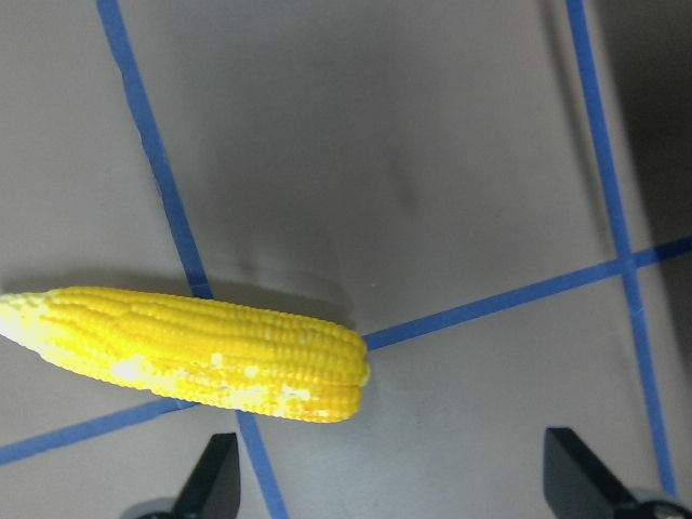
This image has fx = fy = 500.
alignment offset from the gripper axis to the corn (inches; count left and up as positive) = (+2.9, +0.2)
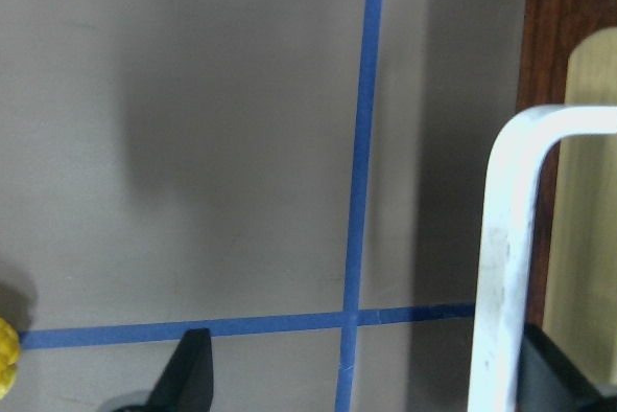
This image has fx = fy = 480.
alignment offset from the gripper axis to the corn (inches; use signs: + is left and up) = (+5.8, -1.1)
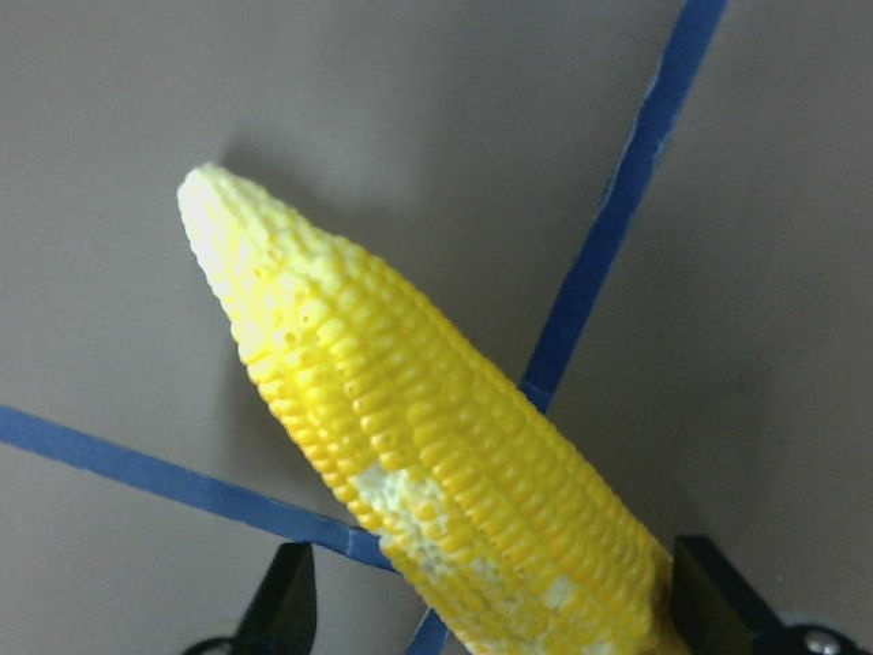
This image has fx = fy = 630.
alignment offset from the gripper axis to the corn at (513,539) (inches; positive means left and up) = (-0.1, +0.7)
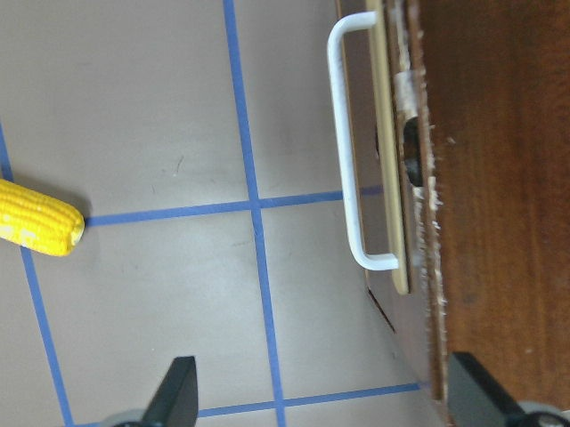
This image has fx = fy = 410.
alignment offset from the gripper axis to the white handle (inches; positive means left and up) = (-1.3, +6.5)
